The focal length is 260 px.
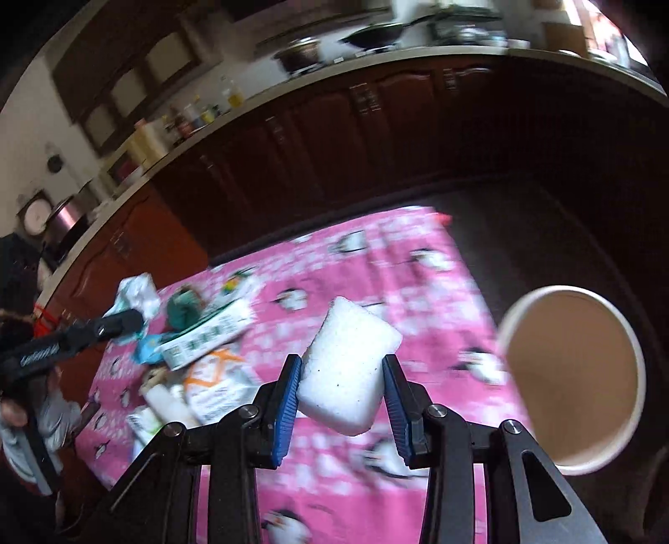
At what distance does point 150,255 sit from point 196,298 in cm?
106.7

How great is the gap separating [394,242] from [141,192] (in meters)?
1.40

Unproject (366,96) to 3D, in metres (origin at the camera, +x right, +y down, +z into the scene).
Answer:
(0.128, -0.888, 0.877)

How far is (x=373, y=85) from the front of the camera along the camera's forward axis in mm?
836

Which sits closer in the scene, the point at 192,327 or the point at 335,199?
the point at 192,327

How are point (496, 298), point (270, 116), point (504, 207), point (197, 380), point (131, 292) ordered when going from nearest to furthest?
point (131, 292)
point (197, 380)
point (496, 298)
point (270, 116)
point (504, 207)

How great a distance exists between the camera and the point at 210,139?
3.181 feet

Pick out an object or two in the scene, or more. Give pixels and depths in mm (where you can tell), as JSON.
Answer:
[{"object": "pink penguin tablecloth", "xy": [417, 273], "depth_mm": 288}, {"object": "round white bin", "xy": [572, 389]}, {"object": "white foam block", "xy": [348, 364], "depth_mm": 111}]

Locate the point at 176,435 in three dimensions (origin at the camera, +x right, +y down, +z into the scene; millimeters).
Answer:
(-50, 43, 60)

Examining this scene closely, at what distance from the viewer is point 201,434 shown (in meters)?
0.07

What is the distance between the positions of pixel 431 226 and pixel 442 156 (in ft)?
3.49

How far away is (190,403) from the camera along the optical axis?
0.773 feet

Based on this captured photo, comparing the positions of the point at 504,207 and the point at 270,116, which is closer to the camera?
the point at 270,116

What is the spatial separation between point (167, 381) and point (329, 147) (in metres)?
1.15

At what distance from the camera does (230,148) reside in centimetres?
102.6

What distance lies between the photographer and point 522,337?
0.34 metres

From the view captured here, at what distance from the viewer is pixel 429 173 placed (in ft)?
3.85

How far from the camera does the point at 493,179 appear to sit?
1.16 m
